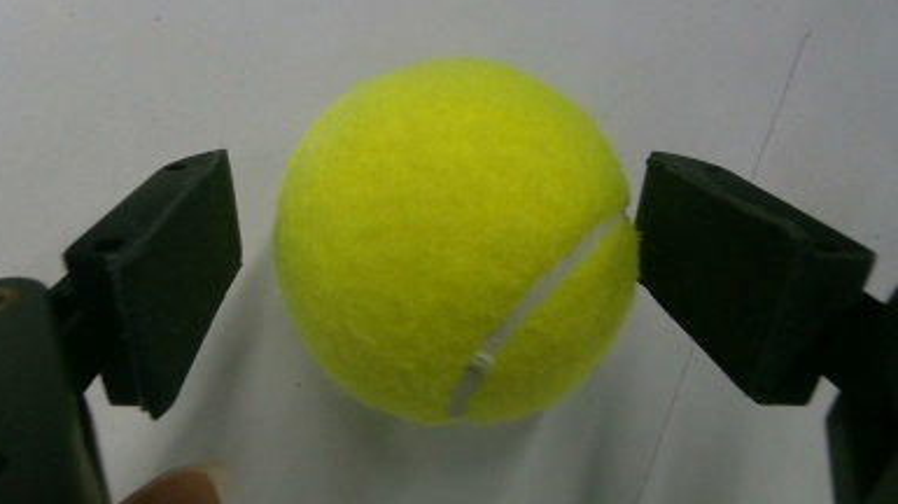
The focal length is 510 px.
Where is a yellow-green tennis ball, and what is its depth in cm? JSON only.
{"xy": [455, 236], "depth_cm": 6.6}
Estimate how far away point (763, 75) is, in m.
0.174
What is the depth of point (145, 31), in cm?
14.0
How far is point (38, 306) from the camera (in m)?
0.062
